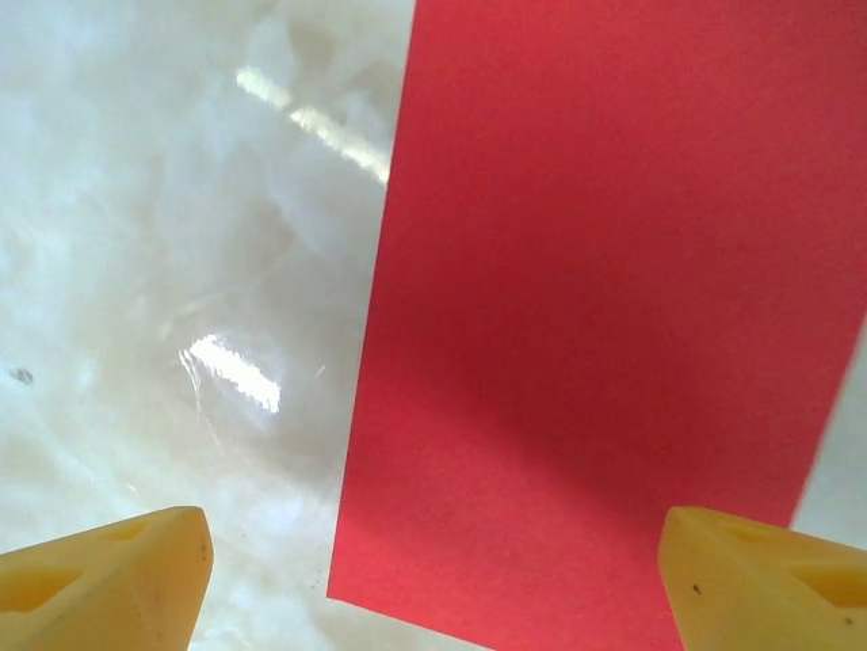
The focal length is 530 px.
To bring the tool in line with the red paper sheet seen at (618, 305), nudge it right.
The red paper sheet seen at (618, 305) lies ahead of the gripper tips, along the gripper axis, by 2.9 centimetres.
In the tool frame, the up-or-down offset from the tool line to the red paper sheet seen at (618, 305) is 3.1 centimetres up.
